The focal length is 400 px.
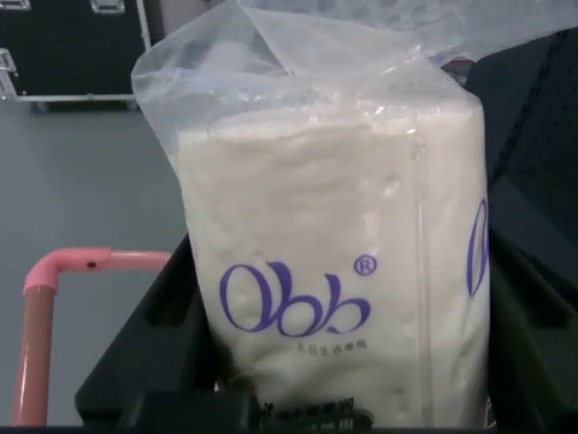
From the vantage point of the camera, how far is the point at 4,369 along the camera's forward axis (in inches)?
50.53

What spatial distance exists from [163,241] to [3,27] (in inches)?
47.71

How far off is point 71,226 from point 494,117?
5.517 ft

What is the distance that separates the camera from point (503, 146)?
567 mm

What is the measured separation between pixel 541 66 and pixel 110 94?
6.941 feet

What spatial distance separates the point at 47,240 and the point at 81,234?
12.2 centimetres

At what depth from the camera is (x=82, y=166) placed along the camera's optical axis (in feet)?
6.559

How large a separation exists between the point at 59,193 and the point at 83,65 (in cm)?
65.8

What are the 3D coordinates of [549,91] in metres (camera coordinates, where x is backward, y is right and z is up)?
(-0.524, 0.351, 0.170)

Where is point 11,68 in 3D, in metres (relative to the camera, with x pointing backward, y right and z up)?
(-1.958, -1.302, 0.698)

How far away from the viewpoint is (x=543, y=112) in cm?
54.6

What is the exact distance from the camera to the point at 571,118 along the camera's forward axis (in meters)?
0.570

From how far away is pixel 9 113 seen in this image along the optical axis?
2246mm

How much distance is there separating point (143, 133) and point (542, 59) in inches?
81.05

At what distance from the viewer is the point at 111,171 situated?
1.988m

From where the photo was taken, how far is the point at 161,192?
1911 mm

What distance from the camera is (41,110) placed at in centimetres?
218.0

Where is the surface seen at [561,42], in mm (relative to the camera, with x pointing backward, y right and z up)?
(-477, 335, 214)
